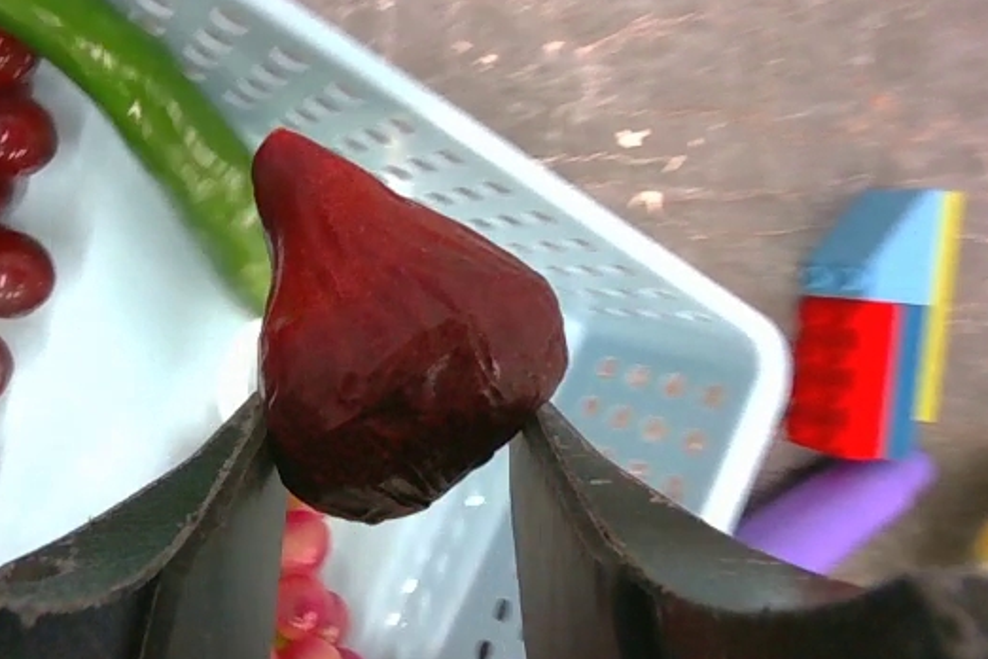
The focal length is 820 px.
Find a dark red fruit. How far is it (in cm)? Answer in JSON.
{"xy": [413, 339], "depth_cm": 11.6}
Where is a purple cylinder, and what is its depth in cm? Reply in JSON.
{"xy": [820, 519], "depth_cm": 32.6}
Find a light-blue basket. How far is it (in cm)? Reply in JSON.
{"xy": [674, 387], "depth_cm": 25.1}
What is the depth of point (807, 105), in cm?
34.0
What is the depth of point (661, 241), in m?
0.314
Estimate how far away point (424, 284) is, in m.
0.120
